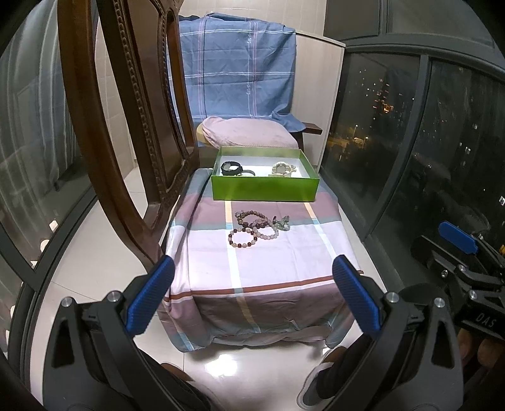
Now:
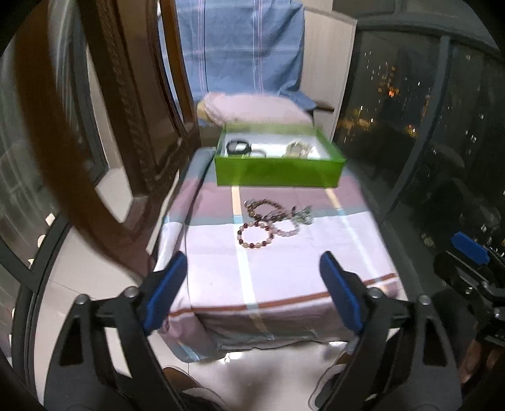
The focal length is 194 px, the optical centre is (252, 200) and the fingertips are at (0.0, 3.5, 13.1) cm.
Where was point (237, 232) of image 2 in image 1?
[228, 235]
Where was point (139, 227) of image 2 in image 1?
[154, 226]
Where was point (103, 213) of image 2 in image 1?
[132, 212]
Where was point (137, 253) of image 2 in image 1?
[153, 245]
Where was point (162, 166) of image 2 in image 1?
[170, 182]
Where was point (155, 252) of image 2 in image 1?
[163, 247]
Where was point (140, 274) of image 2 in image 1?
[152, 261]
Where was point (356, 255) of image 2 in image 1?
[326, 255]
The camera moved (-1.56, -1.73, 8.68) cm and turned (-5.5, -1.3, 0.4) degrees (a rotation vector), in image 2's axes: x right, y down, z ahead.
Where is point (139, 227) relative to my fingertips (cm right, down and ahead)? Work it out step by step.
Match in image 1: (154, 226)
Lens distortion: too large to triangulate
Estimated depth ~ 20.5 cm
Right of the camera ~ -13.7 cm
Down from the camera ~ 3.3 cm
From the fingertips = (right, down, depth) - fingertips = (-13.7, 3.3, 20.5) - (0.0, 3.5, 13.1) = (-13.7, -0.2, 7.4) cm
Between the fingers? no
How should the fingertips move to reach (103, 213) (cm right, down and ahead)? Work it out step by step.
Match in image 1: (132, 212)
Lens distortion: too large to triangulate
Estimated depth ~ 14.4 cm
Right of the camera ~ -14.2 cm
Down from the camera ~ 1.3 cm
From the fingertips = (right, down, depth) - fingertips = (-14.2, 1.3, 14.4) - (0.0, 3.5, 13.1) = (-14.2, -2.2, 1.3) cm
Between the fingers? no
